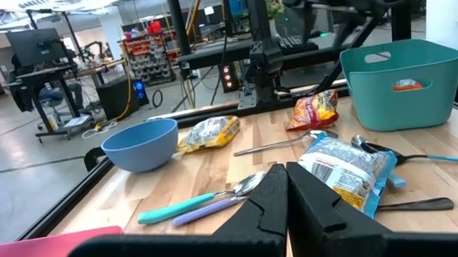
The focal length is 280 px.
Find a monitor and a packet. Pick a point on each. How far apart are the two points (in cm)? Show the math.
Monitor: at (36, 46), depth ≈ 303.3 cm
Packet: at (214, 131), depth ≈ 57.7 cm
Gap in the image plane ≈ 249.1 cm
Depth gap = 303.3 − 57.7 = 245.6 cm
Distance = √(gap in the image plane² + depth gap²) = √(249.1² + 245.6²) = 349.8 cm
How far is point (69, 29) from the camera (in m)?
4.293
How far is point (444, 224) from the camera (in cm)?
29.2
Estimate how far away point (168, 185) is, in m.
0.479
